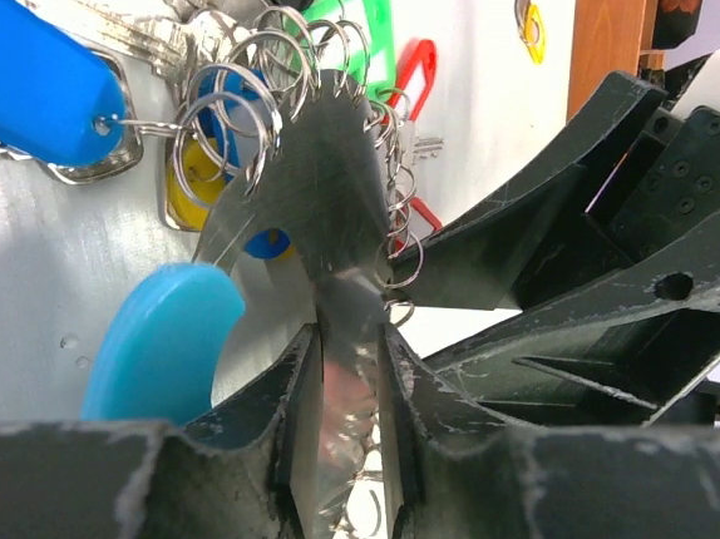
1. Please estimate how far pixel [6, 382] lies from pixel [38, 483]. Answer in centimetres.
7.0 cm
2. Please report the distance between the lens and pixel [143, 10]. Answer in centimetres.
9.5 cm
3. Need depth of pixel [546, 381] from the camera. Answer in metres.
0.149 m
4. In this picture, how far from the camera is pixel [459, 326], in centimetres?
27.9 cm
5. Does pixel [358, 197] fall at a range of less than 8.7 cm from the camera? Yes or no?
no
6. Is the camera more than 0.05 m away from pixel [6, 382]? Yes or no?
yes
